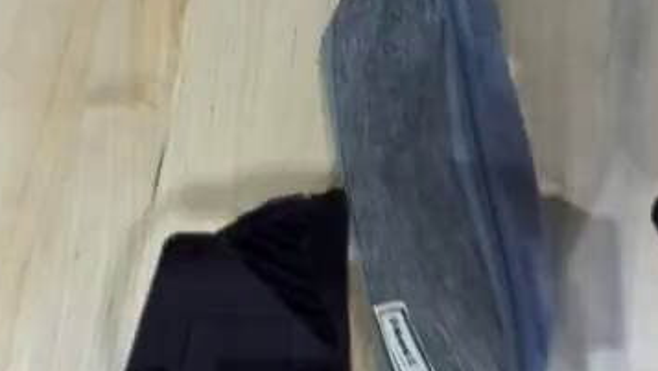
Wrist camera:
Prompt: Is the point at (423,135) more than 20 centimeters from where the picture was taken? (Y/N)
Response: Y

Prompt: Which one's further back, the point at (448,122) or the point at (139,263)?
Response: The point at (139,263)

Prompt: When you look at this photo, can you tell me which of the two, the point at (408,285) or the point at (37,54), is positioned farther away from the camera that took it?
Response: The point at (37,54)

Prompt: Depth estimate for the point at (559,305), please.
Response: 33.6 centimeters

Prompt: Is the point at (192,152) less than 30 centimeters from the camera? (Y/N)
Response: N

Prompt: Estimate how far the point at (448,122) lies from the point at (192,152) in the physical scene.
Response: 15.1 centimeters

